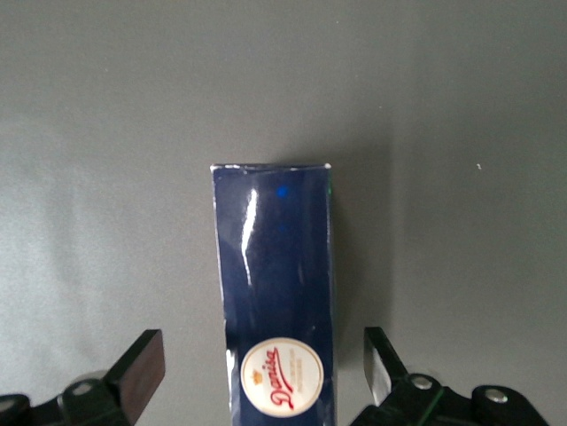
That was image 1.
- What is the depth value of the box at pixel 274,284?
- The box at pixel 274,284 is at a depth of 121 mm.
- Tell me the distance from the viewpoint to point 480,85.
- The distance between the lens and point 480,85 is 221 mm.
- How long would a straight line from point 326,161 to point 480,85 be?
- Measured in 3D, the distance from point 326,161 to point 480,85 is 110 mm.
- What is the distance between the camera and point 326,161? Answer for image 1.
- Relative to the camera, point 326,161 sits at a depth of 235 mm.
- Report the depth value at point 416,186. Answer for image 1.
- The picture puts point 416,186 at a depth of 233 mm.
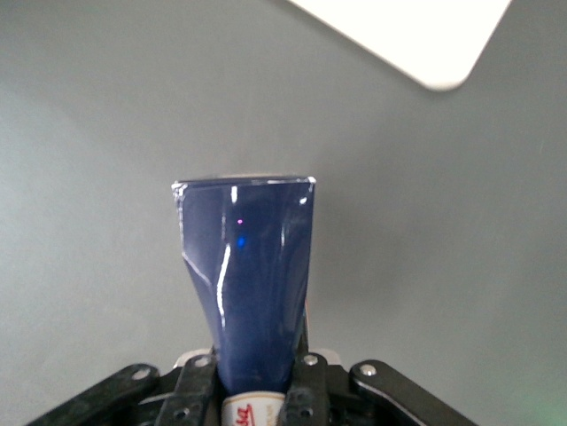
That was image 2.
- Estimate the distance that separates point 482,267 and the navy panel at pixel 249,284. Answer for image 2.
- The actual distance between point 482,267 and the navy panel at pixel 249,284 is close to 353 mm.
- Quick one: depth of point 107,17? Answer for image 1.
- Point 107,17 lies at roughly 231 mm from the camera.
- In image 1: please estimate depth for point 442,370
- From where the picture was taken, point 442,370 is about 252 mm away.
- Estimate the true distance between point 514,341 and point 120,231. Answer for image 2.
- Point 514,341 and point 120,231 are 434 mm apart.
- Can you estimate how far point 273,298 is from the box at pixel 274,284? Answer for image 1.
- In the real scene, the box at pixel 274,284 and point 273,298 are separated by 5 mm, point to point.
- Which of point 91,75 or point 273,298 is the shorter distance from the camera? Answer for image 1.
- Of point 91,75 and point 273,298, the lower depth value goes to point 273,298.
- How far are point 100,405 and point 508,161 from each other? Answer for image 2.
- The segment joining point 100,405 and point 508,161 has a length of 418 mm.
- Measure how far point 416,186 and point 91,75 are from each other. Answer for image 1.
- The vector from point 416,186 to point 91,75 has a length of 237 mm.
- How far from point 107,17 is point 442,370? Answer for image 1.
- Between point 442,370 and point 107,17, the distance is 343 mm.
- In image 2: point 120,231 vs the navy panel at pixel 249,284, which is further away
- For point 120,231 versus the navy panel at pixel 249,284, the deeper object is point 120,231.
